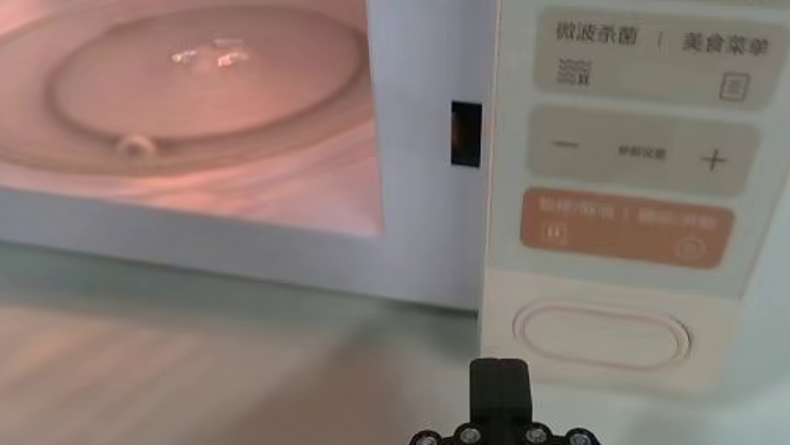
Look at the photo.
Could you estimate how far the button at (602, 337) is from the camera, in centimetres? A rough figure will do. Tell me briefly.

The depth of the button at (602, 337) is 21 cm.

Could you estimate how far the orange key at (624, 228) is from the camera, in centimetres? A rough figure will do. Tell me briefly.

The depth of the orange key at (624, 228) is 18 cm.

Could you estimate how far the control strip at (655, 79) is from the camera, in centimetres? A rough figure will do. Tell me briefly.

The depth of the control strip at (655, 79) is 15 cm.

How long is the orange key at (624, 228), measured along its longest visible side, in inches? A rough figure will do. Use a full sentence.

At full length, the orange key at (624, 228) measures close to 2 in.

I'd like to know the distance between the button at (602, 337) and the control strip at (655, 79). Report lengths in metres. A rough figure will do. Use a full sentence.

The actual distance between the button at (602, 337) and the control strip at (655, 79) is close to 0.09 m.

